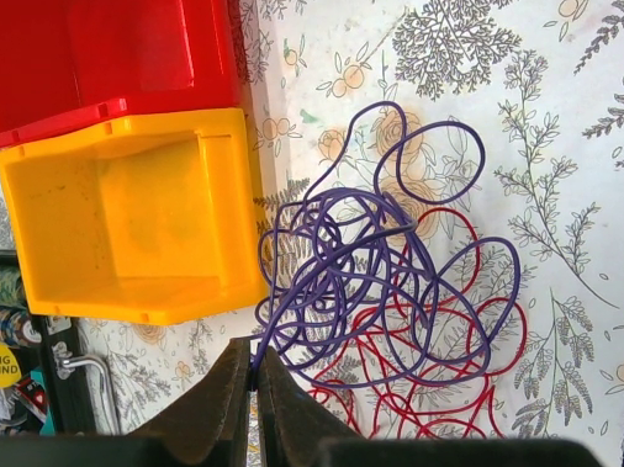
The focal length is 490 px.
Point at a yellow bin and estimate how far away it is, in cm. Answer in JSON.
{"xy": [135, 228], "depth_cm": 38.9}
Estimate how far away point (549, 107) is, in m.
0.225
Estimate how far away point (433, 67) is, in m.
0.247
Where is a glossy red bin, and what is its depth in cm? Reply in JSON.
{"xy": [63, 63], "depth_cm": 36.9}
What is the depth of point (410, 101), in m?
0.257
